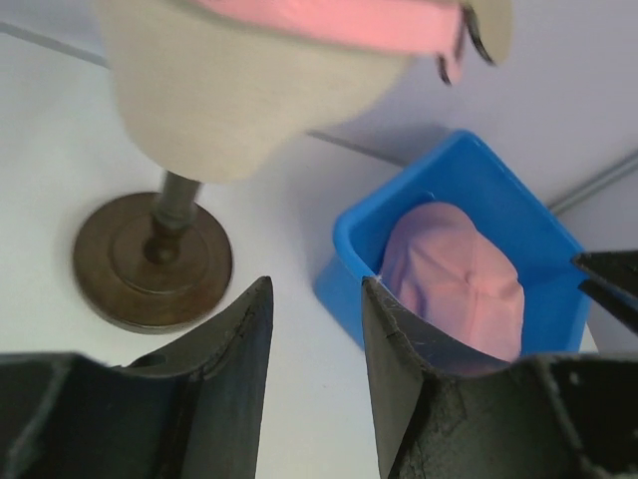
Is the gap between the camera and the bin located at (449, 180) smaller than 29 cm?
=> no
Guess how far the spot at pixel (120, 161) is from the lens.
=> around 45 cm
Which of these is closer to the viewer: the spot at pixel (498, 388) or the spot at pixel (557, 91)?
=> the spot at pixel (498, 388)
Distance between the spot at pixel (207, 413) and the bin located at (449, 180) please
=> around 66 cm
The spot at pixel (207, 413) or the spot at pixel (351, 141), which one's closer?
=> the spot at pixel (207, 413)
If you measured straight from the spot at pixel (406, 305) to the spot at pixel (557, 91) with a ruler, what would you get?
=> around 46 cm
